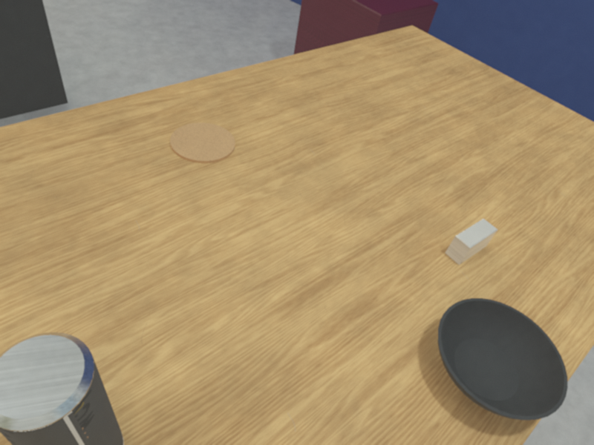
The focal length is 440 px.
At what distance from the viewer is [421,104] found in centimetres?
76.4

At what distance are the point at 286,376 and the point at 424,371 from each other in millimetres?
130

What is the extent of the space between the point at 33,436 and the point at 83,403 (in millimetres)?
25

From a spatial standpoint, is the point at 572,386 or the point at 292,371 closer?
the point at 292,371

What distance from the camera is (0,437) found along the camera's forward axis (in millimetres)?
321

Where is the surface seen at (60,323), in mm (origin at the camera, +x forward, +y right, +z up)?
(389, -209, -90)

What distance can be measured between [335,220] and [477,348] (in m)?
0.207

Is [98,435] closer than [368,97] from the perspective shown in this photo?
Yes

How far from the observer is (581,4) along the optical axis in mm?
2250

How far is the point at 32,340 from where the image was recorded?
0.239 meters

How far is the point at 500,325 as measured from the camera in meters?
0.441

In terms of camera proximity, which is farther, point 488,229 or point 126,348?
point 488,229

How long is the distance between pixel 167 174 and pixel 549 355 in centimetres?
45.6

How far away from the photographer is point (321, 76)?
780 mm

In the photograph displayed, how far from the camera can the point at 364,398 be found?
1.259ft

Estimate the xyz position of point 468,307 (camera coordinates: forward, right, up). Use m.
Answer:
(0.437, 0.171, -0.084)

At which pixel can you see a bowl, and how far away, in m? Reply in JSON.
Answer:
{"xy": [502, 360], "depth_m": 0.427}

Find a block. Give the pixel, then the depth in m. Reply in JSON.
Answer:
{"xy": [471, 241], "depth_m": 0.496}

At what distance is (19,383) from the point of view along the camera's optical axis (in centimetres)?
22.3
